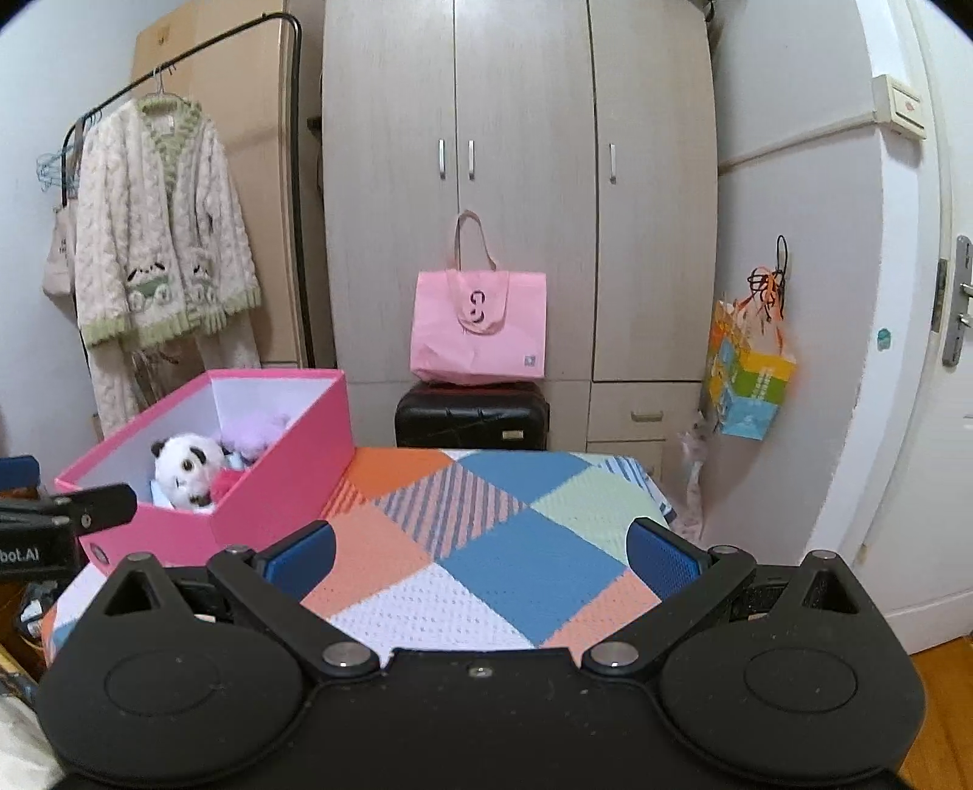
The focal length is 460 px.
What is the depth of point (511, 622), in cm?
31.4
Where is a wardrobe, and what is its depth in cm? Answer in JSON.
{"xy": [517, 182], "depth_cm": 101.6}
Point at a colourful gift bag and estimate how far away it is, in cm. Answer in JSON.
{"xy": [748, 377], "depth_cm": 76.7}
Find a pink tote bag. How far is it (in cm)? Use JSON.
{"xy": [478, 328], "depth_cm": 105.0}
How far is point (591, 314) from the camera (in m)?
1.152
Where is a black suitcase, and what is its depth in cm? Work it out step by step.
Pixel: (471, 417)
Edges: (395, 413), (549, 416)
Span in pixels = sqrt((549 - 395)**2 + (416 - 413)**2) = 154 px
Actual span ~ 35.9 cm
Depth = focal length * actual span / span in pixels = 460 * 35.9 / 154 = 107.2 cm
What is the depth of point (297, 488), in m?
0.383
